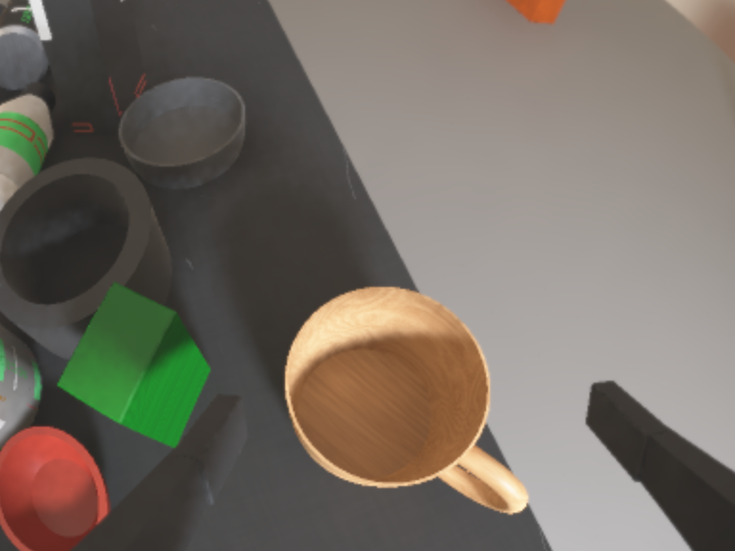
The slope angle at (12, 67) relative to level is 90 degrees.
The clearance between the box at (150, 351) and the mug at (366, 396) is 4.3 cm.
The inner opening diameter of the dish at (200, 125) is 8.2 cm.
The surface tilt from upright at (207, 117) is 88 degrees.
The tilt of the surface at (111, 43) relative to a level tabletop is 90 degrees.
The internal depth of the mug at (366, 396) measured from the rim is 6.3 cm.
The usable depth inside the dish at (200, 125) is 2.3 cm.
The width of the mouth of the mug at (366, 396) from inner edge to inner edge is 7.4 cm.
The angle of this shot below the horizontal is 61 degrees.
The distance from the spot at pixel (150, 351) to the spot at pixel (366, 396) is 11.1 cm.
